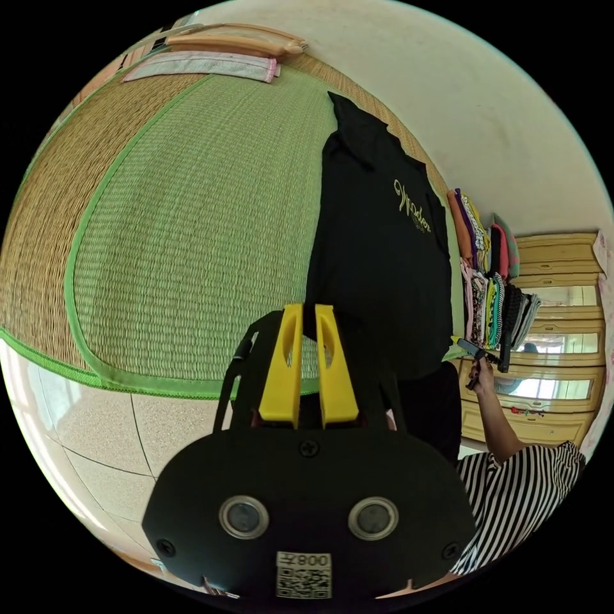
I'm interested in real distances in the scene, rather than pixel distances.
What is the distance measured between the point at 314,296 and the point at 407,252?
31.8 cm

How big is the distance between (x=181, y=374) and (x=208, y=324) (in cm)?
6.0

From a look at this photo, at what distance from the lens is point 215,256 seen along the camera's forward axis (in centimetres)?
17.5

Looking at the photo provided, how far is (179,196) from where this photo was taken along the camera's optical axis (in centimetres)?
14.6

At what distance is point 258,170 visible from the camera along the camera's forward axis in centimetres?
20.0

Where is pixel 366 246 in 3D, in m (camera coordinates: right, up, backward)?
(0.103, 0.116, -0.300)

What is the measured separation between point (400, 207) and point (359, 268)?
0.952 feet

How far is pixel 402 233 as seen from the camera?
391 millimetres

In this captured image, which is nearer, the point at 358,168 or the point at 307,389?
the point at 307,389

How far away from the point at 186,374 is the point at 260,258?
153 mm

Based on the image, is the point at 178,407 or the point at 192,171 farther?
the point at 178,407

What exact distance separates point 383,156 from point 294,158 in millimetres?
344

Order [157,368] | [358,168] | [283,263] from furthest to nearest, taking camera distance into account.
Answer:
[358,168] > [283,263] > [157,368]

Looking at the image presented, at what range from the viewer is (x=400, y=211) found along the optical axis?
39.8 centimetres

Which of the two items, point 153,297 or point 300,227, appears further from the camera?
point 300,227

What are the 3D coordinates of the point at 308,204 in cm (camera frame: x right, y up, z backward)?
(0.0, 16.0, -24.4)

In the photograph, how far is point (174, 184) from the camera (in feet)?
0.46

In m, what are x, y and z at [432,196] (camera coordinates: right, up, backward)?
(0.542, 0.503, -0.575)

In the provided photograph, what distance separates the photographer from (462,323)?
2.526ft

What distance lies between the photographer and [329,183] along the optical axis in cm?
26.1

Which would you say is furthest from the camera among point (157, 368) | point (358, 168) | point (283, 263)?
point (358, 168)

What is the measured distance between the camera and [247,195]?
0.634 feet

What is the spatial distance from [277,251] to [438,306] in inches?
21.90
